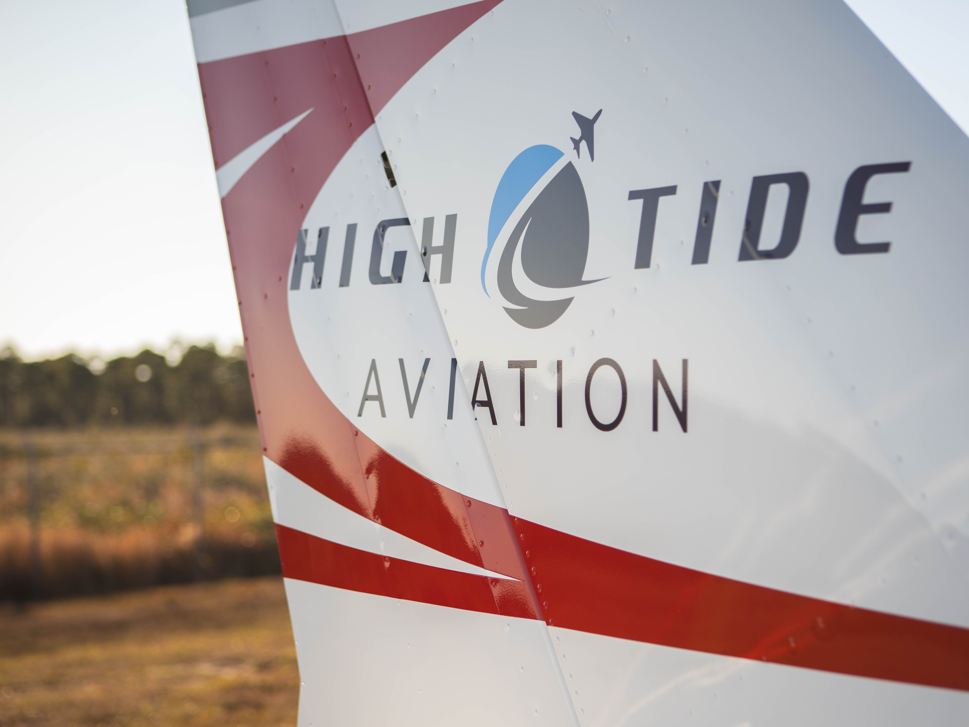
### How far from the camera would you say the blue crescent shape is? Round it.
1.3m from the camera.

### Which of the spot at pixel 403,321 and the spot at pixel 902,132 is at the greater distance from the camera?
Probably the spot at pixel 403,321.

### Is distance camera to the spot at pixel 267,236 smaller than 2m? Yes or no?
yes

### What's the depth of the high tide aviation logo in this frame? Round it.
I'd say 1.3m.

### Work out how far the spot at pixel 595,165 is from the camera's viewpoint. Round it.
Close to 1.2m.

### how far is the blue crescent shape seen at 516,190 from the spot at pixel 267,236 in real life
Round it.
Around 0.6m, point to point.

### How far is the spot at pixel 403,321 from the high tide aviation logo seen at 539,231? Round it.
I get 0.3m.

